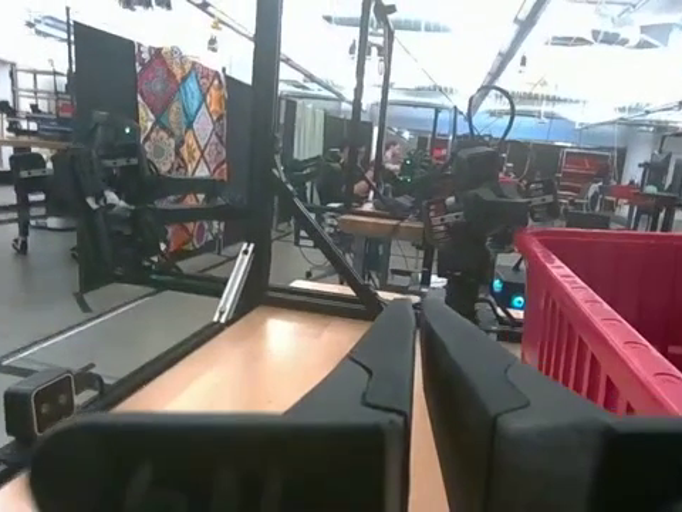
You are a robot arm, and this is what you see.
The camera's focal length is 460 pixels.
The depth of the point at <547, 37> is 5.07m.
In camera coordinates, the point at <353, 252> has a depth of 2.38m.
Measured from the camera, the point at <58, 376> is 0.43m away.
The point at <147, 322> sits 3.09m from the camera.
The depth at the point at <456, 196> is 0.60m.
